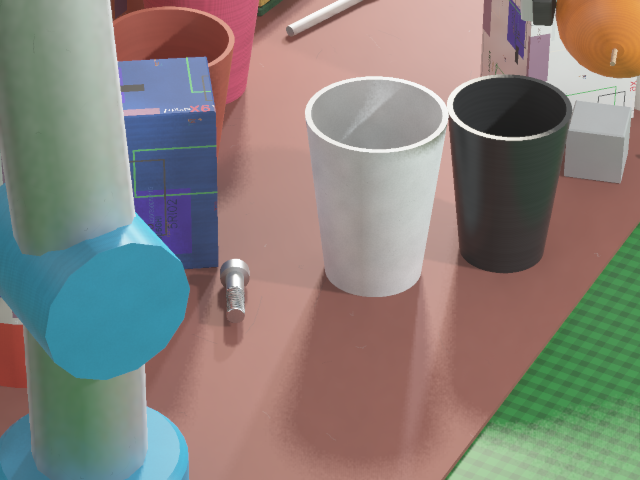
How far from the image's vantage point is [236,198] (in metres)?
1.482

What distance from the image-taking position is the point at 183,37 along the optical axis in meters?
1.494

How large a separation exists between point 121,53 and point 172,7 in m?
0.039

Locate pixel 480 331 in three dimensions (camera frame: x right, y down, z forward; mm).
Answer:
(83, 47, 1383)

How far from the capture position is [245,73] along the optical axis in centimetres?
156.5

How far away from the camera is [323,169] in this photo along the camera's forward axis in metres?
1.366

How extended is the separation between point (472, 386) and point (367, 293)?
0.302 feet

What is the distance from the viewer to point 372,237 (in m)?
1.379

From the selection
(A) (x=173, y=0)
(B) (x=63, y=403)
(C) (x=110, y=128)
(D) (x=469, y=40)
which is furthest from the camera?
(D) (x=469, y=40)

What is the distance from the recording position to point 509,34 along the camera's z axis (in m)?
1.527

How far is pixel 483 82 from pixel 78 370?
347 millimetres

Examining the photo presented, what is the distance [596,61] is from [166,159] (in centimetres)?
24.4

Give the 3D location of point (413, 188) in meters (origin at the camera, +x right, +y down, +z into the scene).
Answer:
(0.048, -0.026, 1.365)

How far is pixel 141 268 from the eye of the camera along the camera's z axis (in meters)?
1.152

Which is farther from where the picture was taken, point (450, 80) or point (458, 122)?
point (450, 80)

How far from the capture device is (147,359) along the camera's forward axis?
46.50 inches

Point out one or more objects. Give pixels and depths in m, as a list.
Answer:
- block (597, 142): 1.485 m

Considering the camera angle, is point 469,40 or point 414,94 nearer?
point 414,94
